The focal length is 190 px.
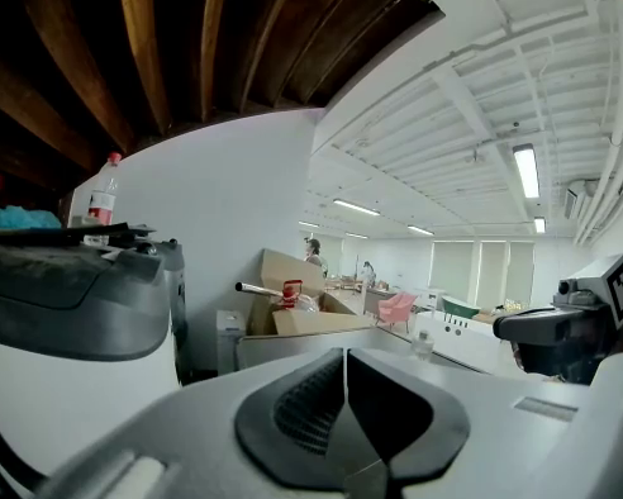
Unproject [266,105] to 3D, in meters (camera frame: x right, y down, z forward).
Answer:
(-0.401, -1.169, 1.377)

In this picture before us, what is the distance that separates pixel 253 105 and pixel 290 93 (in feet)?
1.080

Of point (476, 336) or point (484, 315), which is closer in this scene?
point (476, 336)

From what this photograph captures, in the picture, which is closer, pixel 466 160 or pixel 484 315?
pixel 466 160

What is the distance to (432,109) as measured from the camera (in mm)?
1364

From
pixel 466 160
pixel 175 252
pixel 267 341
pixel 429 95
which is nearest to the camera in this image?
pixel 267 341

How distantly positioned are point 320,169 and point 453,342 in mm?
3782

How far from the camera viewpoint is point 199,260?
134.1cm

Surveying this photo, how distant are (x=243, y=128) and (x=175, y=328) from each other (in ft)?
4.764

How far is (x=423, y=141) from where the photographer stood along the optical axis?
1.862 meters

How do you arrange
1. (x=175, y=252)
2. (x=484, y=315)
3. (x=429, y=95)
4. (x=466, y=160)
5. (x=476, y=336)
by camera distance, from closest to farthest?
(x=175, y=252)
(x=429, y=95)
(x=466, y=160)
(x=476, y=336)
(x=484, y=315)

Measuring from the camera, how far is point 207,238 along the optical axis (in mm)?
1358

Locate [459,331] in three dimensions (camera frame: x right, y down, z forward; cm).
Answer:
(243.4, 138.4, 246.8)

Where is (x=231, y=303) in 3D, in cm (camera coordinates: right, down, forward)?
(-64.2, 41.7, 146.1)

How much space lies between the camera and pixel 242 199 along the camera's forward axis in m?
1.457

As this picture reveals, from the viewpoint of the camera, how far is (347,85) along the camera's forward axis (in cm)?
127.8

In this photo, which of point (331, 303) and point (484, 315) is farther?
point (484, 315)

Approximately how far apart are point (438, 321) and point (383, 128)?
3207mm

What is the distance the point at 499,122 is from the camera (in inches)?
43.89

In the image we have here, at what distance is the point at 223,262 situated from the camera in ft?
4.673

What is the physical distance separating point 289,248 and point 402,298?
341.0 centimetres

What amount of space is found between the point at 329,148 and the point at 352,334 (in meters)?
2.443

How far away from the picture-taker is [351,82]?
4.015 feet
